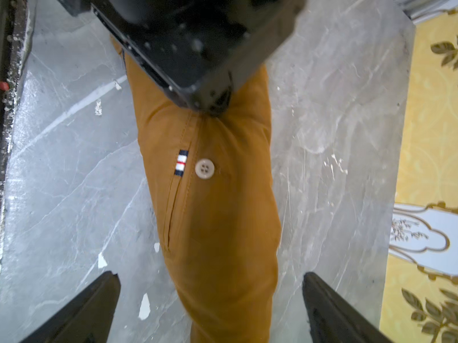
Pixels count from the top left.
The gripper tips — how far from the small striped tag at [182, 162]?
Options: 0.14 metres | 0.07 metres
Answer: 0.07 metres
What's the approach-axis offset to the pale four-hole button at [205, 169] from the fingertips?
Options: 0.06 metres | 0.12 metres
Answer: 0.06 metres
Please give the horizontal and the vertical move that line up the jaws with the pale four-hole button at [205, 169].
Options: left 0.00 metres / up 0.03 metres | left 0.00 metres / down 0.03 metres
Answer: left 0.00 metres / up 0.03 metres
